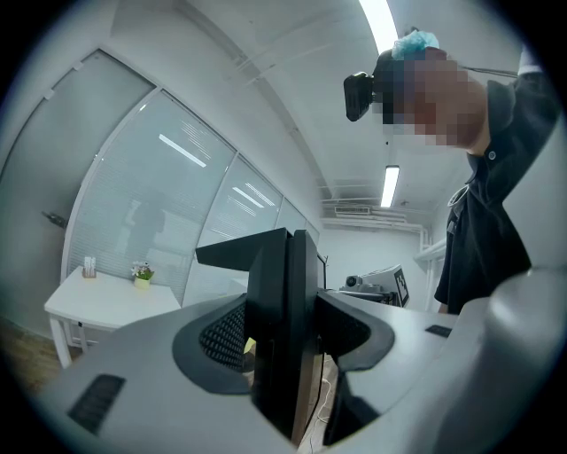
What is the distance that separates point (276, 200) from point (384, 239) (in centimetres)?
301.4

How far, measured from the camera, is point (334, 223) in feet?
12.051

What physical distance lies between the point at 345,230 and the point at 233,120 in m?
3.610

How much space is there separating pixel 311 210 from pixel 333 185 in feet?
2.770

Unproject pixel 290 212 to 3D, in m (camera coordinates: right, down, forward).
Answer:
(0.112, -0.281, 2.485)

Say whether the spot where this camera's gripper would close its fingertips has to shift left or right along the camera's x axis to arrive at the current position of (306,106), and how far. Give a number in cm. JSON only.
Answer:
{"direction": "right", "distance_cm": 31.6}

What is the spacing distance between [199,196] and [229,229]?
488mm

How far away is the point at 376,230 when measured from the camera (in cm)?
324.8

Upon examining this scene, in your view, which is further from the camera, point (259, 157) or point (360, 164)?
point (360, 164)

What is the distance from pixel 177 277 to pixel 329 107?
9.178ft

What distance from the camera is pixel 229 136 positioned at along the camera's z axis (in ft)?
4.327

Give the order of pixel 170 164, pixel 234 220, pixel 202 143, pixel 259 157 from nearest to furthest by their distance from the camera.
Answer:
pixel 170 164 < pixel 202 143 < pixel 234 220 < pixel 259 157

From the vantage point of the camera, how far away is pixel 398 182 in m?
2.150

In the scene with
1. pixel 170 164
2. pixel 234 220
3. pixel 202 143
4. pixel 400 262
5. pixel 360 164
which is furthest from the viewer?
pixel 400 262

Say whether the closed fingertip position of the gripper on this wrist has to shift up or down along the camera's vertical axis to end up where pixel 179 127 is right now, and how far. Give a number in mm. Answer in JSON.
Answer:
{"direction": "up", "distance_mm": 986}

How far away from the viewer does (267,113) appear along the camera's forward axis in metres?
1.735

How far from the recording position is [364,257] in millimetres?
3115

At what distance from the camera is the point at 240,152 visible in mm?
1467

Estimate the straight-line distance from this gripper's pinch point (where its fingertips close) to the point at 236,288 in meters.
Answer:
1.337

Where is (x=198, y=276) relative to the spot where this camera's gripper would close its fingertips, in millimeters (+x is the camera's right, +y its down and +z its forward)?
(-864, 438, 1059)

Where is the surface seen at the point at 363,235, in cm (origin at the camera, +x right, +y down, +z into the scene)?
(218.4, 22.2, 335.9)

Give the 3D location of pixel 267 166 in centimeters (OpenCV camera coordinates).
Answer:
(-25.2, -90.6, 186.9)

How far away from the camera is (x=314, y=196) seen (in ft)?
10.910

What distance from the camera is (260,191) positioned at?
5.996 ft

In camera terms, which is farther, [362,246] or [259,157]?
[362,246]

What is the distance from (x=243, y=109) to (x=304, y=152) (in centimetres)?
155.4

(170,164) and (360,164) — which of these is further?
(360,164)
